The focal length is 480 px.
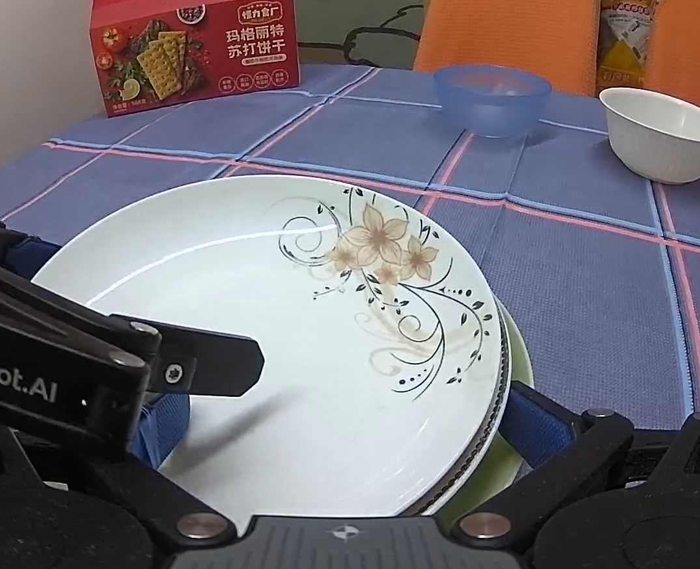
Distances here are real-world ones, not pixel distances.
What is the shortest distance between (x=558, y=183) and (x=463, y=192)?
72 millimetres

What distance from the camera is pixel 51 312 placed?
9.2cm

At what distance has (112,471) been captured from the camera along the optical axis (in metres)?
0.069

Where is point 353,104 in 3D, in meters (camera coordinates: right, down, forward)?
(0.004, -0.173, 0.444)

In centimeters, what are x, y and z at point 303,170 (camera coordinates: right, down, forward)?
(-3.3, -8.1, 33.8)

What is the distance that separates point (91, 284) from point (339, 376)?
0.337 ft

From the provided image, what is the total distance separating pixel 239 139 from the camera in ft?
1.279

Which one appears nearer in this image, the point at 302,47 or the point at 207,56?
the point at 207,56

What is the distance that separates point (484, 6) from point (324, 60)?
0.869m

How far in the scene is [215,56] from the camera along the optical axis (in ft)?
1.536

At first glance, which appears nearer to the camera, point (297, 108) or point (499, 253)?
point (499, 253)

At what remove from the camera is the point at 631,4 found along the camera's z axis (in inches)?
36.85

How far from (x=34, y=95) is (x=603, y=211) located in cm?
71.8

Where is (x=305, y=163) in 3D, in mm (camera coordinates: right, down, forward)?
(-32, -88, 345)

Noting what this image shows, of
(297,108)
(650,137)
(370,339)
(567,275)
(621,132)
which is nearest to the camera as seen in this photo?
(370,339)

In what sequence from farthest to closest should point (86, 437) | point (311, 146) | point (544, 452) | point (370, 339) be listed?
point (311, 146)
point (370, 339)
point (544, 452)
point (86, 437)

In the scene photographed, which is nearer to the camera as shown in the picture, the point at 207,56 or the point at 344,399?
the point at 344,399

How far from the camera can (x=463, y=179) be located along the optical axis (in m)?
0.316

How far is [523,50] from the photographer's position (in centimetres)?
79.8

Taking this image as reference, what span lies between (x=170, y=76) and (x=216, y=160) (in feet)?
0.637

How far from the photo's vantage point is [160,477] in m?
0.069

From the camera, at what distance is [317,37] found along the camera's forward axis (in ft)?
4.998

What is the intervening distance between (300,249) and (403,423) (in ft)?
0.279
